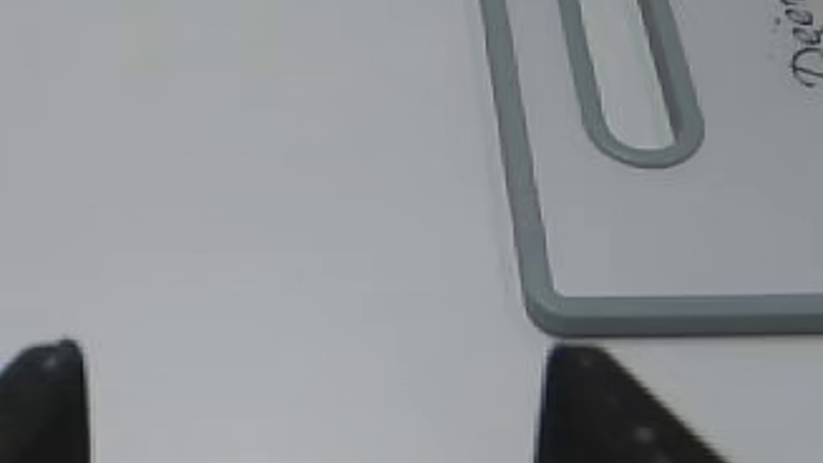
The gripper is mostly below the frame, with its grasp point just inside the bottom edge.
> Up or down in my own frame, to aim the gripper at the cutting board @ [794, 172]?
down
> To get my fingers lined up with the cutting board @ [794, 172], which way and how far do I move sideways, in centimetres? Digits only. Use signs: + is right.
16.2
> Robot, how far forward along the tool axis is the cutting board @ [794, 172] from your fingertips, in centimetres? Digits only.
27.3
